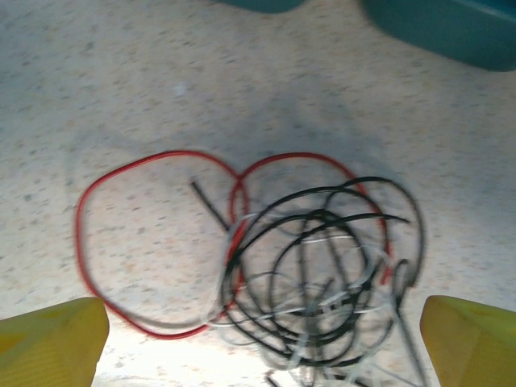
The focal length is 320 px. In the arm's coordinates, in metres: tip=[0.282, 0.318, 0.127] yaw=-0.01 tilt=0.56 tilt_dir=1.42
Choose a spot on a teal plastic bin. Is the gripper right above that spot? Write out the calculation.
Teal plastic bin: pixel (470, 31)
Spot straight below the gripper: (248, 266)
Gap right in the picture ≈ 0.126 m
Gap up in the picture ≈ 0.134 m
Picture right, in the arm's axes = (cos(yaw), sin(yaw)) = (cos(-0.01), sin(-0.01)) = (1.000, -0.010)
Picture up, in the arm's axes = (-sin(yaw), cos(yaw)) = (0.010, 1.000)
Move = gap right * picture right + gap up * picture up = 0.126 * (1.000, -0.010) + 0.134 * (0.010, 1.000) = (0.127, 0.133) m
Target = tip + move = (0.282, 0.318) + (0.127, 0.133) = (0.409, 0.451) m
Length of the move = sqrt(0.127^2 + 0.133^2) = 0.184 m
Lined up (within 0.02 m)? 0.184 >= 0.02, so no
